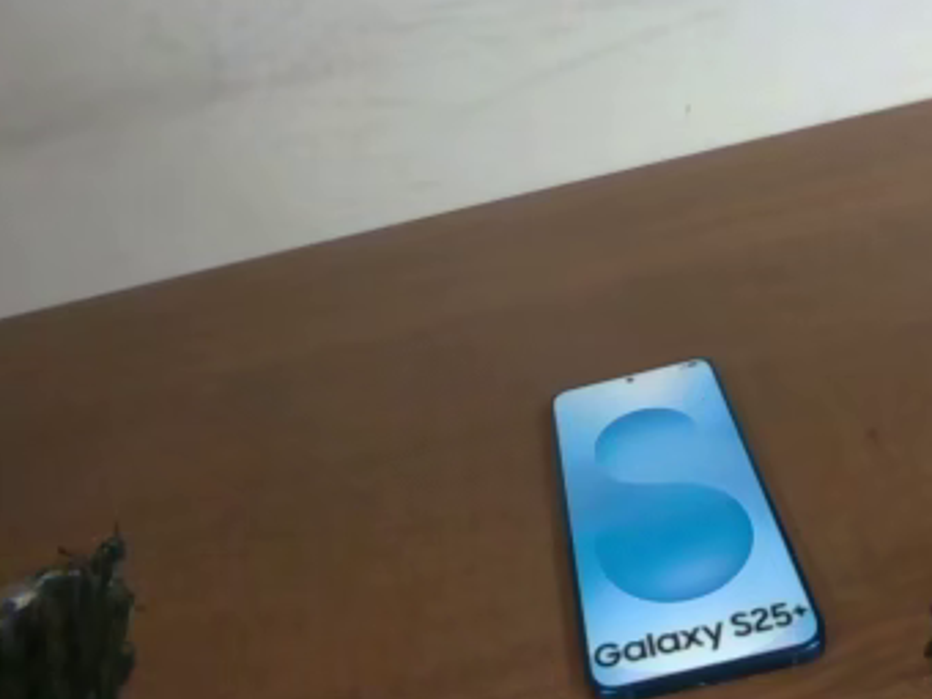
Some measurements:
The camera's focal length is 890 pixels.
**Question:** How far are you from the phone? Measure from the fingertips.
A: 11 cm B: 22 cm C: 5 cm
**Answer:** B

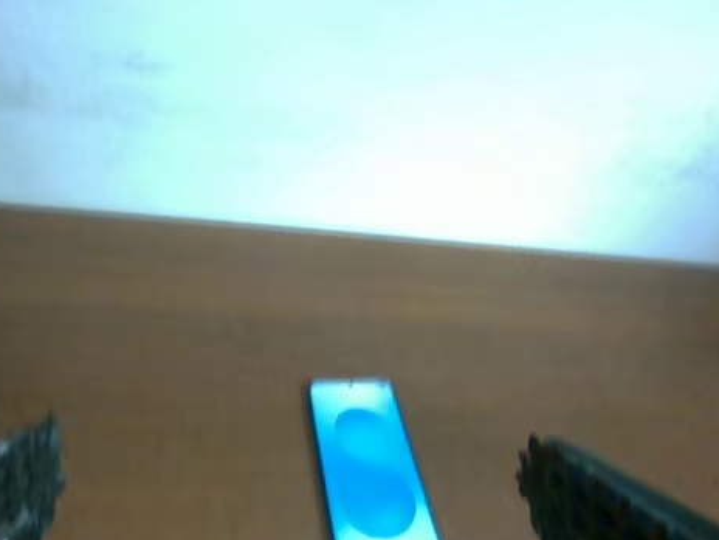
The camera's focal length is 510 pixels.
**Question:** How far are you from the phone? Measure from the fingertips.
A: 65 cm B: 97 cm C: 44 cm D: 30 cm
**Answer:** D

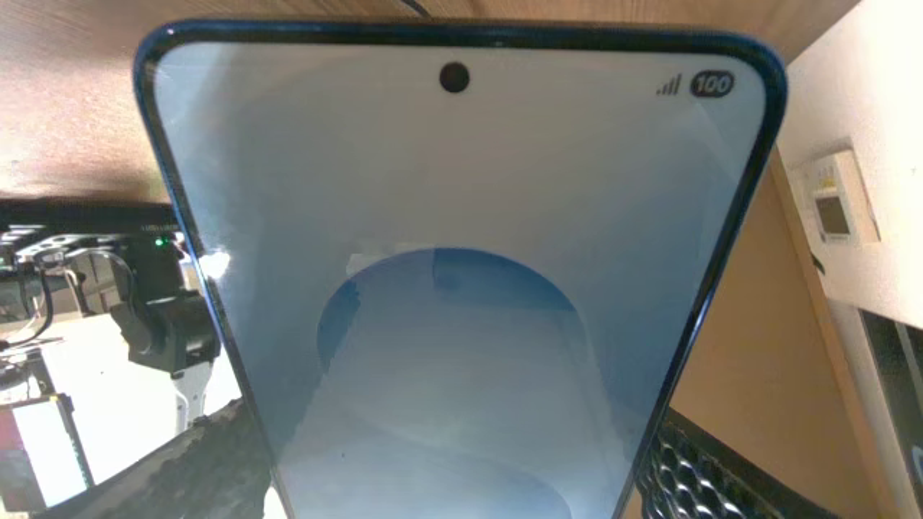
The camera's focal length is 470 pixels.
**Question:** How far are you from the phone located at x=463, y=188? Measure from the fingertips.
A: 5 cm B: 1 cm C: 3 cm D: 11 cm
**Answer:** A

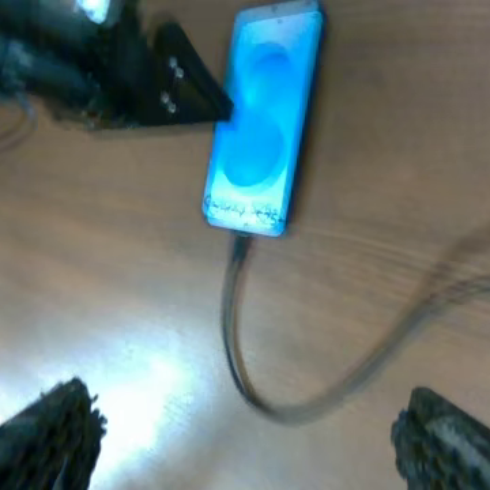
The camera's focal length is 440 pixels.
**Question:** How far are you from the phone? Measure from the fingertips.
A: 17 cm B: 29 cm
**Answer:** B

